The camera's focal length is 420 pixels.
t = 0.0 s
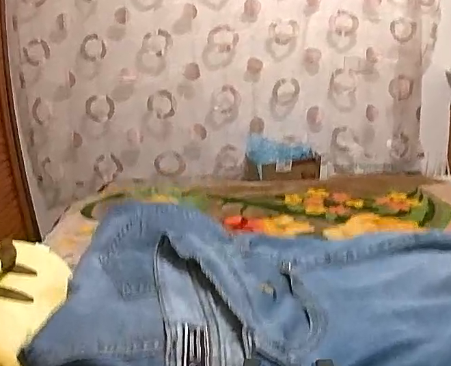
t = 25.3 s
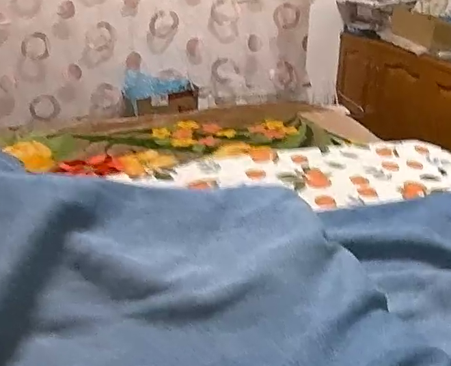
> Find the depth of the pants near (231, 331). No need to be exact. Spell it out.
nineteen centimetres
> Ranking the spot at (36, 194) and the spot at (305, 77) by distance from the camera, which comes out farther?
the spot at (305, 77)
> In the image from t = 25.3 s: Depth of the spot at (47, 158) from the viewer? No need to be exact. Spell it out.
one hundred eighteen centimetres
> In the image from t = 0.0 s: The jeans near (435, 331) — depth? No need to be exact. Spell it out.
thirty centimetres
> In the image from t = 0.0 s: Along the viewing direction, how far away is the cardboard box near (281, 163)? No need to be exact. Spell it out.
one hundred ninety-eight centimetres
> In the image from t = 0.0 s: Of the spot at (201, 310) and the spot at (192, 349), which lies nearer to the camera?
the spot at (192, 349)
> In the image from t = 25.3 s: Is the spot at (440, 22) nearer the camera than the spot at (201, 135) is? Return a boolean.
false
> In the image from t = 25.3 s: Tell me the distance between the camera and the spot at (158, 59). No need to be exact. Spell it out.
two hundred centimetres
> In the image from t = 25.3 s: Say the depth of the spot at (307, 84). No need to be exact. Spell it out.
two hundred twenty-four centimetres
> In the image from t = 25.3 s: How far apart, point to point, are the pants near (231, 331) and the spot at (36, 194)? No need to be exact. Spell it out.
eleven centimetres
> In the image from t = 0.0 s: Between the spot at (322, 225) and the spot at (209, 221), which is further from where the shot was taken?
the spot at (322, 225)
